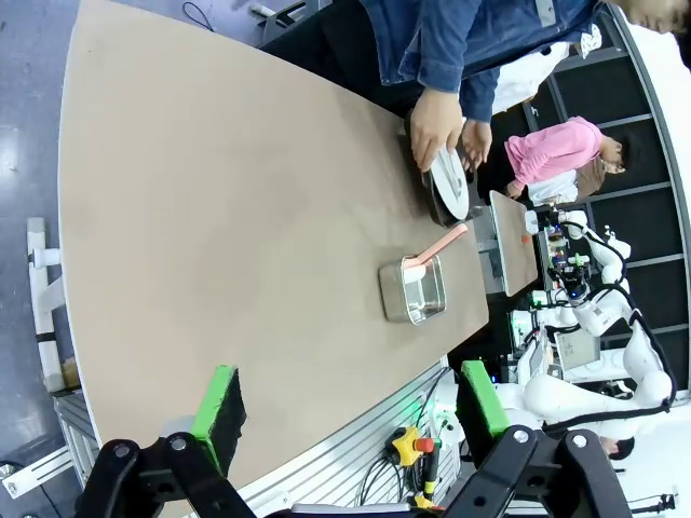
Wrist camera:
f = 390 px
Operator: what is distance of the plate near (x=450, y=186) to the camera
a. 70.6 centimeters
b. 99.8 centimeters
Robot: b.
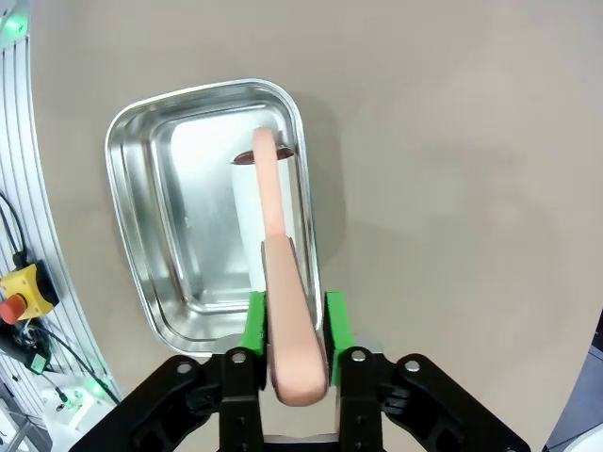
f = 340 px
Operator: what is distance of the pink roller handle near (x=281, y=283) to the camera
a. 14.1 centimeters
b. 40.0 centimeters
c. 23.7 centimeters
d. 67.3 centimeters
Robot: a.
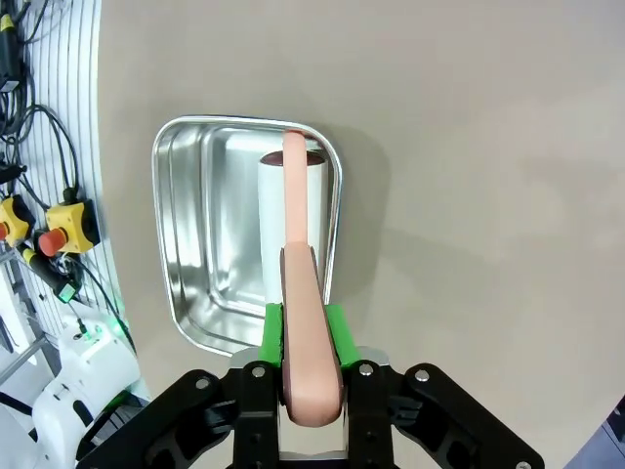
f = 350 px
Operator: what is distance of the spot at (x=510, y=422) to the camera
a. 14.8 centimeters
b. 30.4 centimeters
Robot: b.
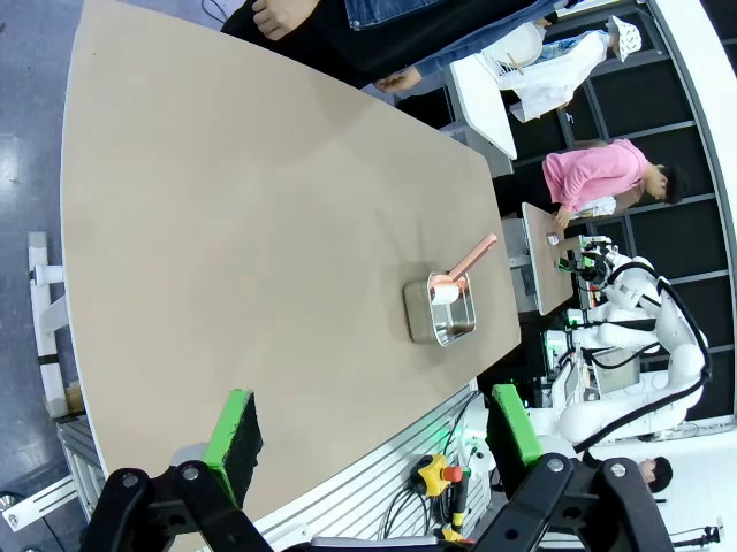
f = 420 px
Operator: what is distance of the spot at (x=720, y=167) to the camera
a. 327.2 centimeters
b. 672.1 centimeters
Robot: a.
